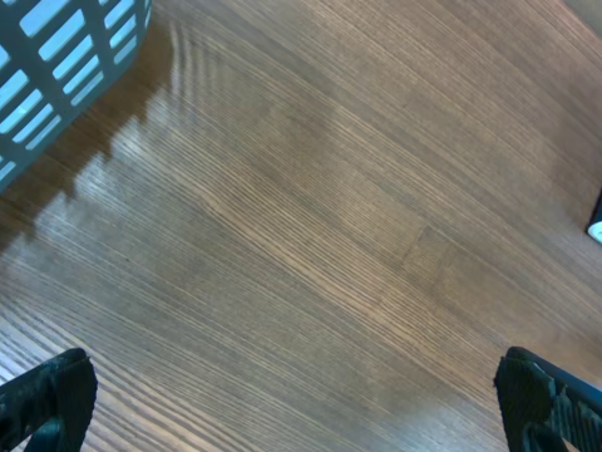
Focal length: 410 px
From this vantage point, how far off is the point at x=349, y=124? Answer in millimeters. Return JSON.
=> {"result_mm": 341}
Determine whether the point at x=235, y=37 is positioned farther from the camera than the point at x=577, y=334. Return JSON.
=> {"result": false}
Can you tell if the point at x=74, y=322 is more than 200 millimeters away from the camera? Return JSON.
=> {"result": true}
